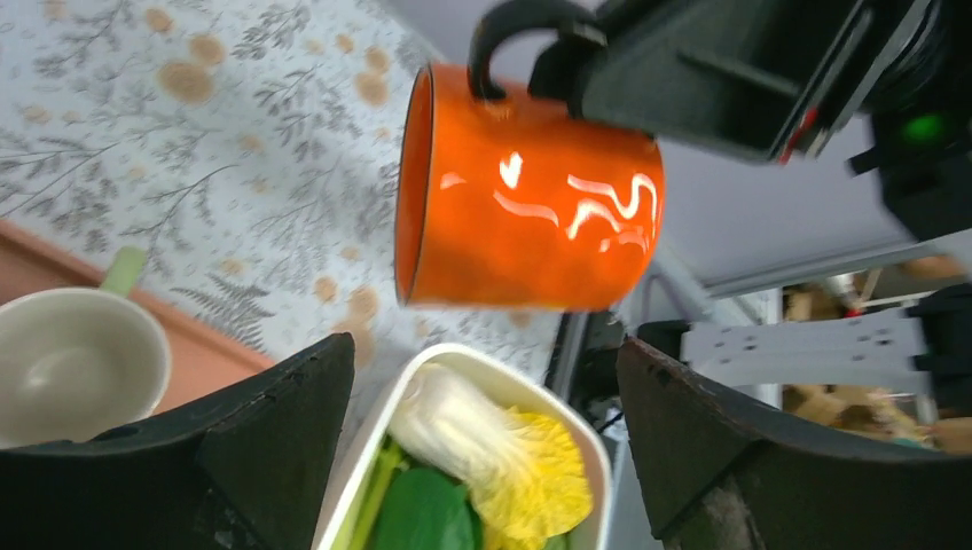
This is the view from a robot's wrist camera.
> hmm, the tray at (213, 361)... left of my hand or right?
Left.
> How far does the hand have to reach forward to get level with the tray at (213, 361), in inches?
4.2 inches.
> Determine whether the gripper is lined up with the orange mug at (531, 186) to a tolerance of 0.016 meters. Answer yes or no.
No.
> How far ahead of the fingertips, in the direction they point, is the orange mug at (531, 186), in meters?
0.036 meters.
